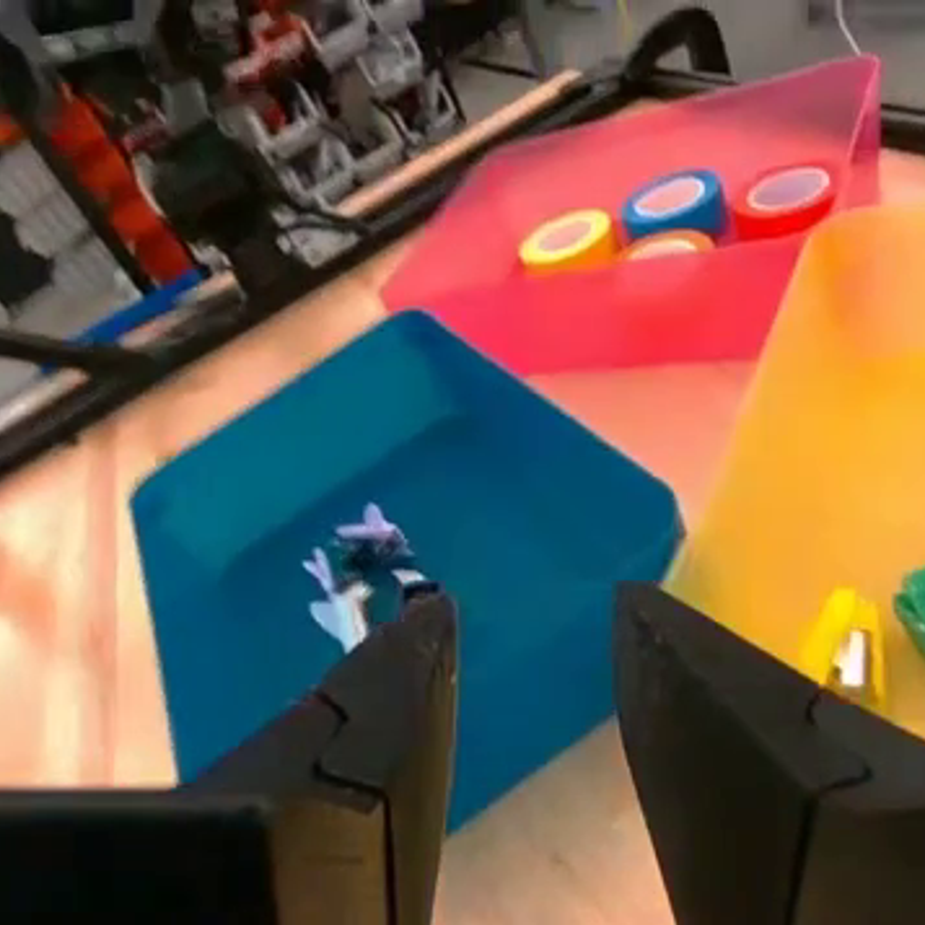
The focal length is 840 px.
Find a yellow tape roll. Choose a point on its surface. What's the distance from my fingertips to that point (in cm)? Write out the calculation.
Where the fingertips would meet: at (529, 616), depth ~ 10.9 cm
Yellow tape roll: at (568, 244), depth ~ 52.9 cm
Ahead = object depth - fingertip depth = 52.9 - 10.9 = 42.0 cm
Right of the fingertips ~ 6.6 cm
Down from the fingertips ~ -16.3 cm
Total distance = sqrt(ahead**2 + right**2 + down**2) = sqrt(42.0**2 + 6.6**2 + (-16.3)**2) = 45.5 cm
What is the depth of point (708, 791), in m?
0.075
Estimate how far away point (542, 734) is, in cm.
28.0
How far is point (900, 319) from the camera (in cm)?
35.8
